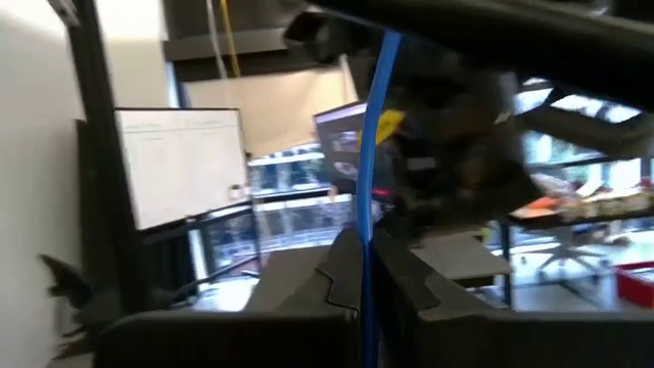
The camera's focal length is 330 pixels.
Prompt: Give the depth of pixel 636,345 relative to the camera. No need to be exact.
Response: 4 cm.

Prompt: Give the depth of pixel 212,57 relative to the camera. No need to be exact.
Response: 319 cm.

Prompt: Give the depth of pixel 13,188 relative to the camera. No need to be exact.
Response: 222 cm.

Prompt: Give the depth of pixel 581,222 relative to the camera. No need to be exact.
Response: 193 cm.

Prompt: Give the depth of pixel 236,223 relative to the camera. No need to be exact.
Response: 332 cm.

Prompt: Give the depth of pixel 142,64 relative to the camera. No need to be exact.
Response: 291 cm.

